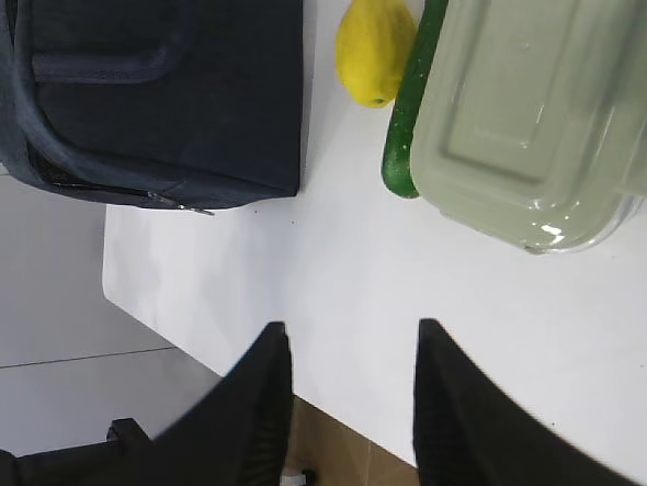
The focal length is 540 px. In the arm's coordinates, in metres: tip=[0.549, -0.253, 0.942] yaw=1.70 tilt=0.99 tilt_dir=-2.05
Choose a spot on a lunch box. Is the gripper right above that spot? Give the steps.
Lunch box: at (536, 111)
Going straight down, the gripper lands at: (646, 320)
Offset right in the image ~ -0.012 m
Offset up in the image ~ 0.080 m
Image right, in the arm's axes = (cos(yaw), sin(yaw)) = (cos(1.70), sin(1.70)) = (-0.129, 0.992)
Image up, in the arm's axes = (-sin(yaw), cos(yaw)) = (-0.992, -0.129)
Move = offset right * image right + offset up * image up = -0.012 * (-0.129, 0.992) + 0.080 * (-0.992, -0.129) = (-0.078, -0.022) m
New position = tip + move = (0.549, -0.253) + (-0.078, -0.022) = (0.471, -0.275) m
Length of the move = sqrt((-0.078)**2 + (-0.022)**2) = 0.081 m
Lined up (within 0.02 m)? 0.081 >= 0.02, so no
